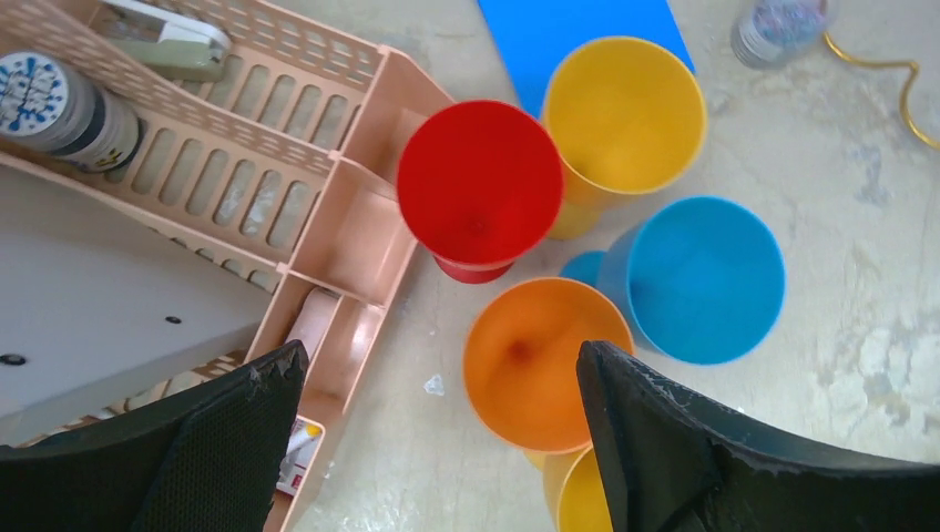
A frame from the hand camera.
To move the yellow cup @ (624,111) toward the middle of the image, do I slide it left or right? Left
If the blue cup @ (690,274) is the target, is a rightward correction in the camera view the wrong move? No
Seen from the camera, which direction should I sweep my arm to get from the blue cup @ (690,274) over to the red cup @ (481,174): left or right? Left
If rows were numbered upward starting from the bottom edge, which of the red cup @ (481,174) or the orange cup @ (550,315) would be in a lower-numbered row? The orange cup
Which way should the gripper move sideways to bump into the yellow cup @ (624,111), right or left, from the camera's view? Right
